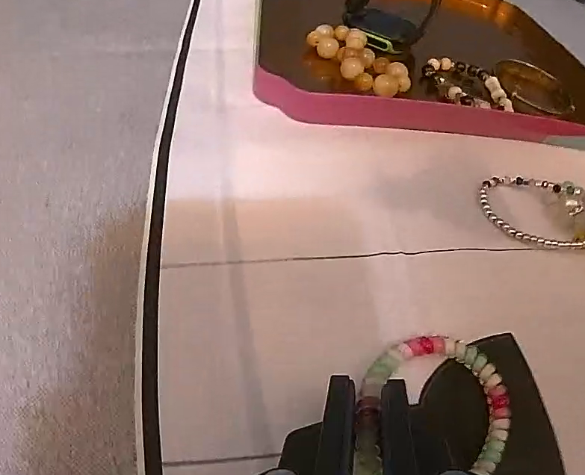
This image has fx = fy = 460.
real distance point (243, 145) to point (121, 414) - 4.9 in
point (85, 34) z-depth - 10.5 in
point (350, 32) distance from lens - 10.1 in
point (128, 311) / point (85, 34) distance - 8.8 in
